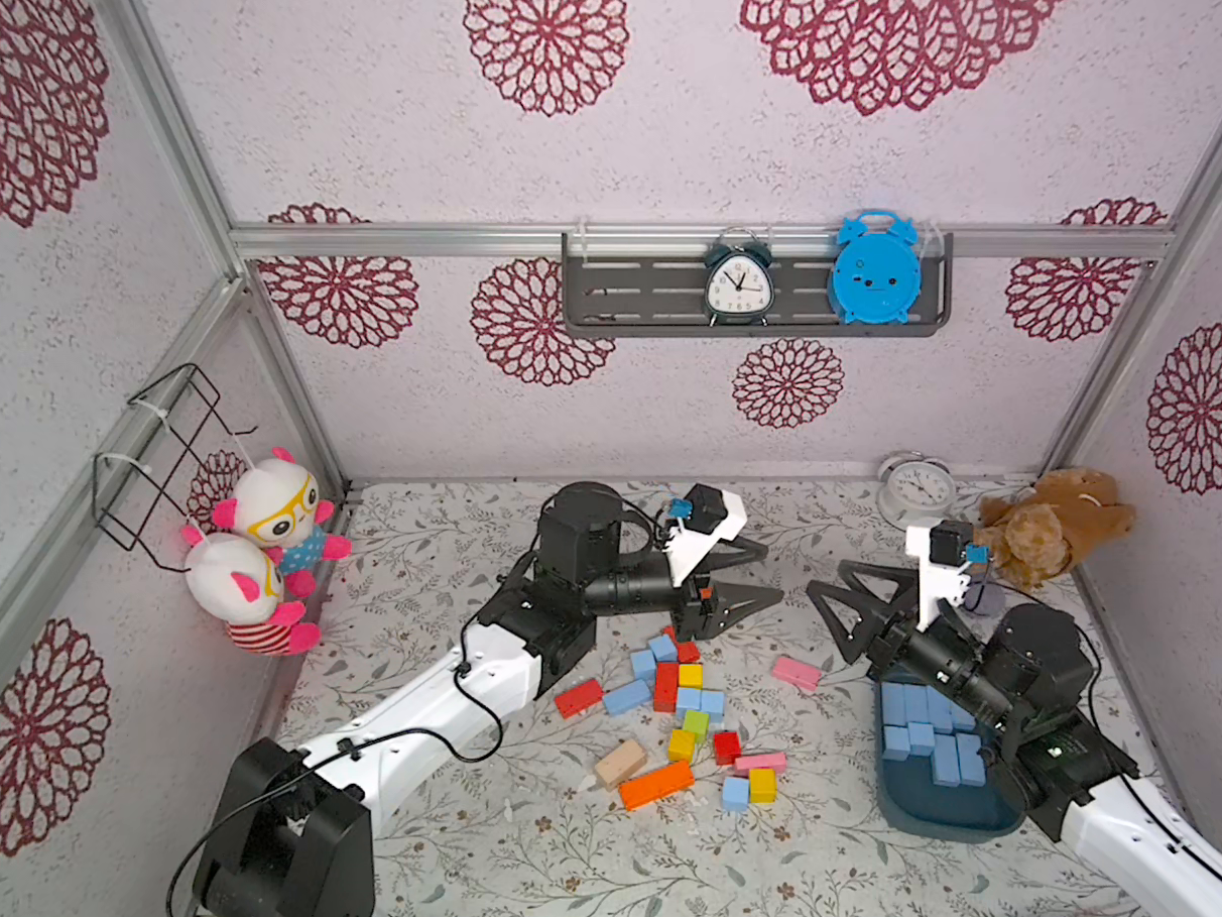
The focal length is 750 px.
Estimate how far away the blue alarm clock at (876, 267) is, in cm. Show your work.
Opposite edges: (834, 267), (919, 267)
Real size: about 10.2 cm
Apparent size = 919 - 834 = 85 px
Depth = focal length * real size / apparent size = 750 * 10.2 / 85 = 90.0 cm
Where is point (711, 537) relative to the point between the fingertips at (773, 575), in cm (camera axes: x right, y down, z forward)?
-6.5, -3.5, -8.6
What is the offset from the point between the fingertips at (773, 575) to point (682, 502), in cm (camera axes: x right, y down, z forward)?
-9.0, -6.2, -10.0
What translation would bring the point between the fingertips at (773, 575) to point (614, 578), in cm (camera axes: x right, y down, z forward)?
-14.8, 0.1, -5.6
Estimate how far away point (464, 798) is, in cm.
90.7
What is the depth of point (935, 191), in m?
0.919
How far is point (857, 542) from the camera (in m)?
1.166
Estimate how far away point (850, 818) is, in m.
0.891
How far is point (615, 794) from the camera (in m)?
0.901
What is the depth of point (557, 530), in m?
0.593
